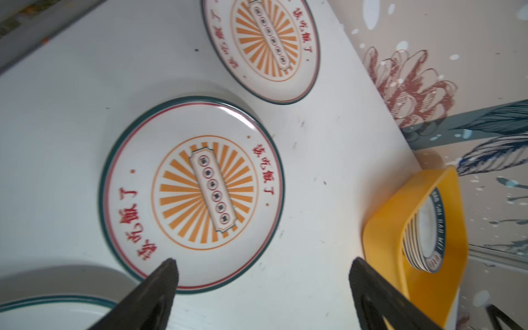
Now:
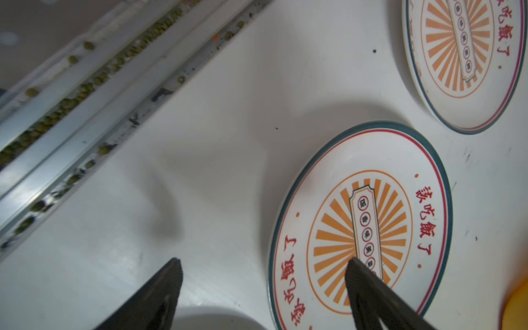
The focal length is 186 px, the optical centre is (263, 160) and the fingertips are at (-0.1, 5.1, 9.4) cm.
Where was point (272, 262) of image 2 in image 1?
[102, 207]
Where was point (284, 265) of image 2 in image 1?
[124, 211]
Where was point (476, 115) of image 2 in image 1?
[294, 92]
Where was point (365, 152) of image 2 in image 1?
[197, 121]
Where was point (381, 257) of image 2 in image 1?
[231, 201]
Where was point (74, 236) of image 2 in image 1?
out of view
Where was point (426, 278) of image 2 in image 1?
[273, 212]
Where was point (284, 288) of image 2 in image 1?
[126, 230]
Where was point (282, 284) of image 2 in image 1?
[121, 226]
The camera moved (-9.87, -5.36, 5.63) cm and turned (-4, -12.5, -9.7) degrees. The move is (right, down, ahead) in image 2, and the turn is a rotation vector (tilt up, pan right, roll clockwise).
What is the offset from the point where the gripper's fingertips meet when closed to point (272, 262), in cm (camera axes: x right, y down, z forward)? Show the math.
In image 1: (102, 207)
Lens distortion: small
With the camera's turn undone = (102, 207) rotated by (4, 12.5, 9.7) degrees = (160, 167)
Shift in x = 160 - 272 = -112 px
Pixels from centre = 160 - 263 = -103 px
Depth = (focal length · move right - pixels from centre · move ahead) / shift = (186 · (-9.87) - (-103) · 5.63) / (-112) = (-1835.82 - (-579.89)) / (-112) = -1255.93 / (-112) = 11.2 cm
Right of the camera ≈ 0.6 cm
Down from the camera ≈ 5.7 cm
Offset = (right, down, depth) - fingertips = (0.6, 5.7, 11.2) - (-0.1, 5.1, 9.4) = (0.7, 0.6, 1.8) cm
If I closed now, would that point be between the fingertips? maybe
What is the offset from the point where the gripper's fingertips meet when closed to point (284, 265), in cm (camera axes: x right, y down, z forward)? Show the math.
In image 1: (124, 211)
Lens distortion: small
With the camera's turn undone = (124, 211) rotated by (4, 12.5, 9.7) degrees = (176, 174)
Shift in x = 176 - 284 = -108 px
Pixels from centre = 176 - 263 = -87 px
Depth = (focal length · move right - pixels from centre · move ahead) / shift = (186 · (-9.87) - (-87) · 5.63) / (-108) = (-1835.82 - (-489.81)) / (-108) = -1346.01 / (-108) = 12.5 cm
Right of the camera ≈ 1.5 cm
Down from the camera ≈ 6.6 cm
Offset = (right, down, depth) - fingertips = (1.5, 6.6, 12.5) - (-0.1, 5.1, 9.4) = (1.6, 1.5, 3.1) cm
If I closed now, would that point be between the fingertips? no
